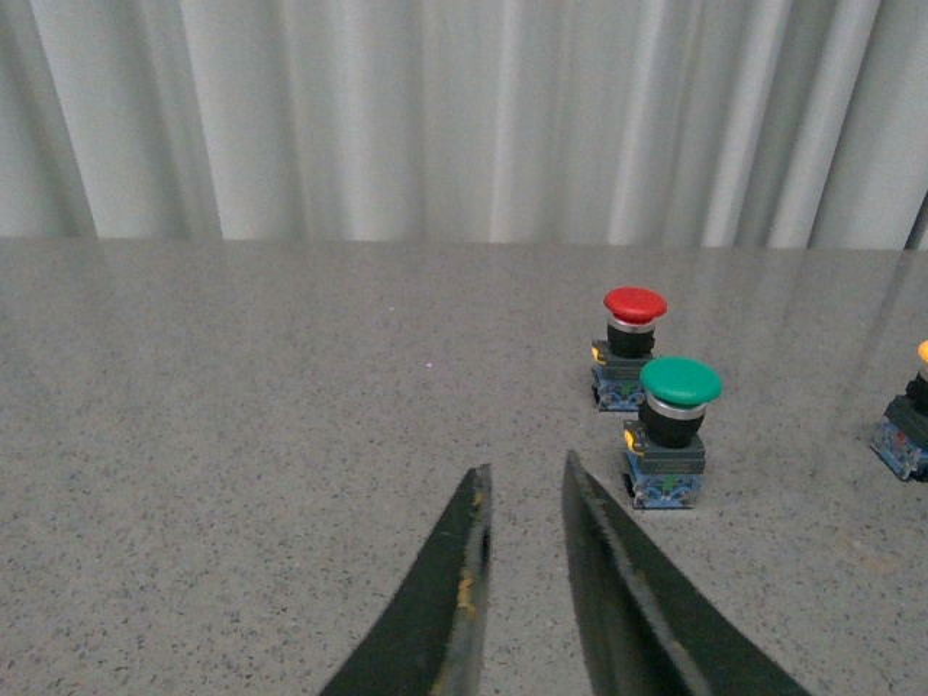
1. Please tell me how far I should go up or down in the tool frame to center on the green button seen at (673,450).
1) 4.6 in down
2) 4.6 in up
1
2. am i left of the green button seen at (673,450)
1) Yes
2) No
1
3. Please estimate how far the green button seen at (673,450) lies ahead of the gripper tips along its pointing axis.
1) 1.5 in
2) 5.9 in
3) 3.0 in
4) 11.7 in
2
